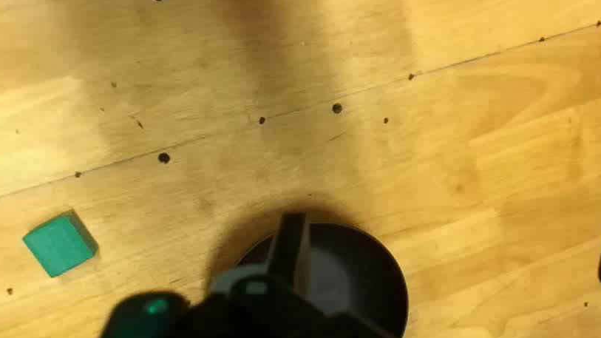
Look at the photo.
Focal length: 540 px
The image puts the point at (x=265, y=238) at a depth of 498 millimeters.
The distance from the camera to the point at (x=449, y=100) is 508 millimeters.
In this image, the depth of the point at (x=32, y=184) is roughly 480 millimeters.
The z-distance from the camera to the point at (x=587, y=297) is 554 millimeters.
